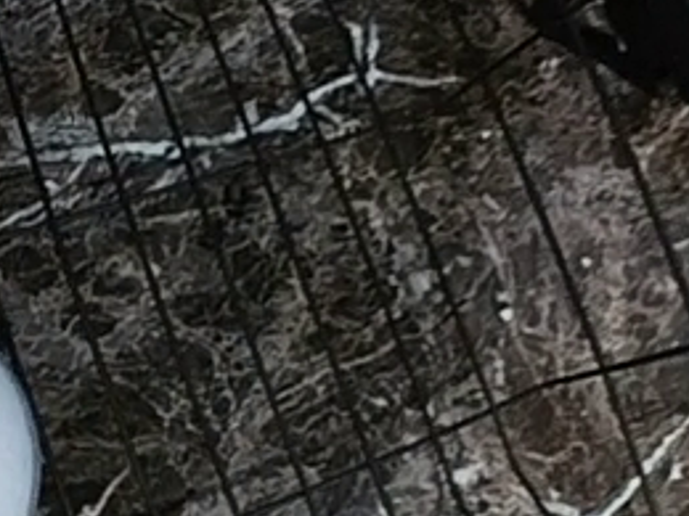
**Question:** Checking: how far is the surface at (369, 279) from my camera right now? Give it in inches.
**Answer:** 14.2in

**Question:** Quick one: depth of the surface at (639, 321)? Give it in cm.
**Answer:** 40.9cm

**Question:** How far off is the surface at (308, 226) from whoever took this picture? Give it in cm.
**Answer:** 35.5cm

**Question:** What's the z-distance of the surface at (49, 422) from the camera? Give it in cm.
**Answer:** 30.0cm

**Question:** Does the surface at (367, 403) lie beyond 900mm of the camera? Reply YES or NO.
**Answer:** NO

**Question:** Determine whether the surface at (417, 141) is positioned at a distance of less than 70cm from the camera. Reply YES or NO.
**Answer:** YES

